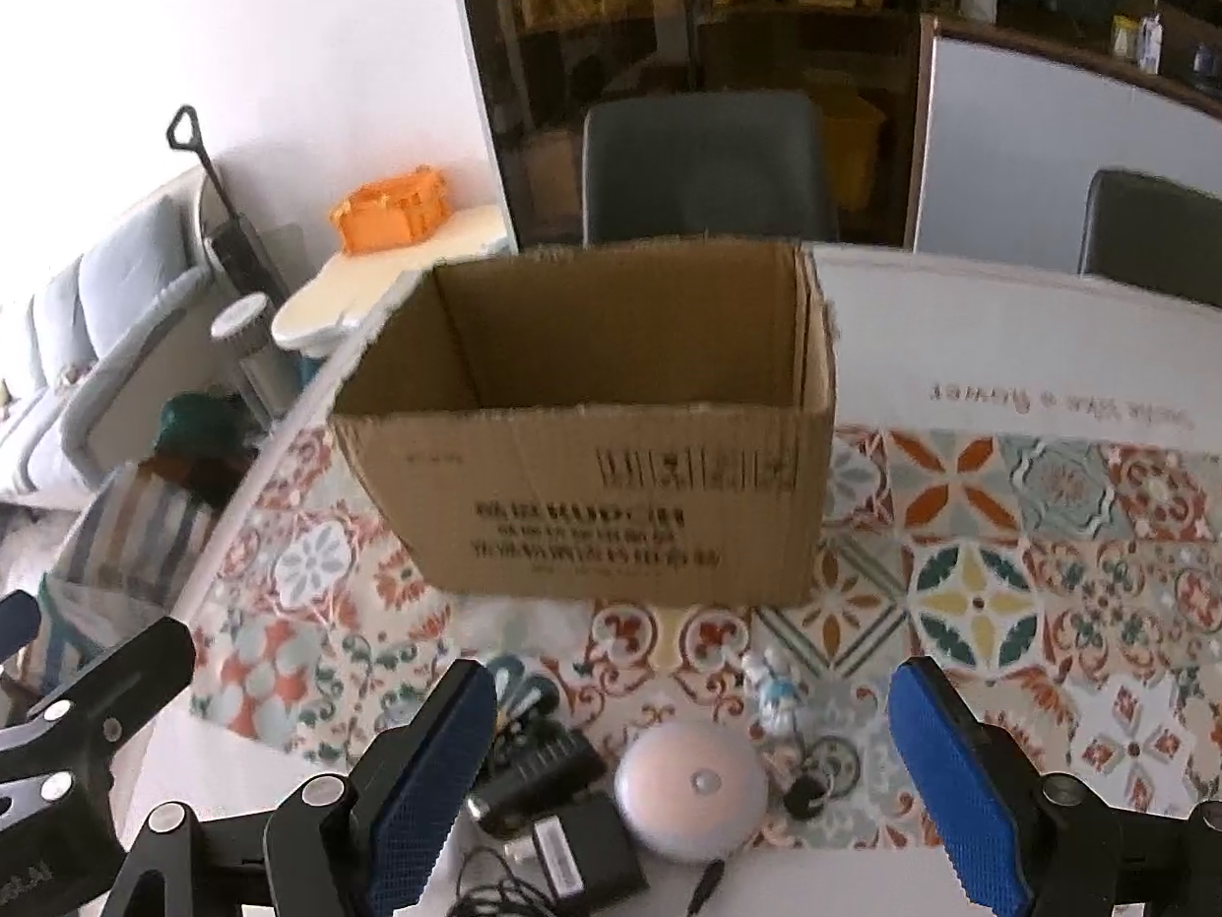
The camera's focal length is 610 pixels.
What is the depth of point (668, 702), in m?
0.309
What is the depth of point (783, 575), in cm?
30.8
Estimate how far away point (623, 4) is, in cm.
85.0
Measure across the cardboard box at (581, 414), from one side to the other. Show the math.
True size ≈ 19.9 cm
Opposite edges: (581, 248), (581, 596)
Size in pixels = 596 - 248 = 348 px
